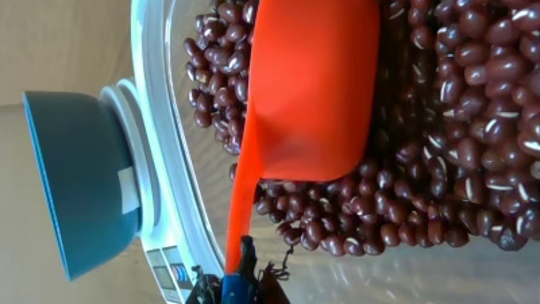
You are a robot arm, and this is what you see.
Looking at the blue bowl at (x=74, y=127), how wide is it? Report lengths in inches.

2.6

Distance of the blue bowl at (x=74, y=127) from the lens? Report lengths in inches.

12.9

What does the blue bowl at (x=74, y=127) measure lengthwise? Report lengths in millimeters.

139

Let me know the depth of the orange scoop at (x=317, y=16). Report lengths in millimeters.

109

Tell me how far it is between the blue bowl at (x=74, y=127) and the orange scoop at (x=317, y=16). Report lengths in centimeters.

26.7

